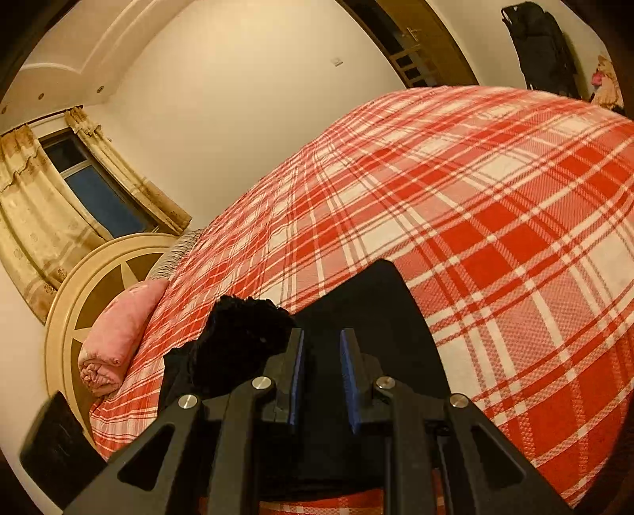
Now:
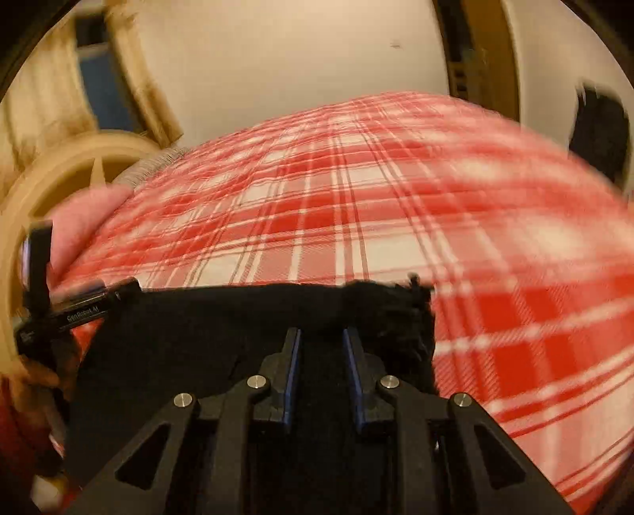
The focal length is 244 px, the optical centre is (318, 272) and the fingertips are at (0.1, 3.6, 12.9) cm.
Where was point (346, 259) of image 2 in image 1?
[352, 252]
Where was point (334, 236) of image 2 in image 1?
[340, 242]
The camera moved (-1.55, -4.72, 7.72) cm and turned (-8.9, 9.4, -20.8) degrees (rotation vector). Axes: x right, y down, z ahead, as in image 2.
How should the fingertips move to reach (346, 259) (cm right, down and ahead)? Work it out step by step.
In image 1: (352, 252)
Lens distortion: small
With the camera's turn undone = (352, 252) rotated by (8.9, -9.4, 20.8) degrees = (325, 221)
Parallax in y = 221 - 259 = -38 px
Pixels from centre = 221 - 272 = -51 px
Depth = (focal length * move down - pixels from centre * move ahead) / parallax = (244 * (-4.72) - (-51) * 7.72) / (-38) = (-1151.68 - (-393.72)) / (-38) = -757.96 / (-38) = 19.9 cm
Right of the camera = (x - centre x) * depth / focal length = (346 - 318) * 19.9 / 244 = 2.3 cm
Down from the camera = (y - centre y) * depth / focal length = (259 - 272) * 19.9 / 244 = -1.1 cm
From the fingertips = (right, down, depth) - fingertips = (2.3, -1.1, 19.9) - (0.1, 3.6, 12.9) = (2.2, -4.7, 7.0) cm
Between the fingers? no
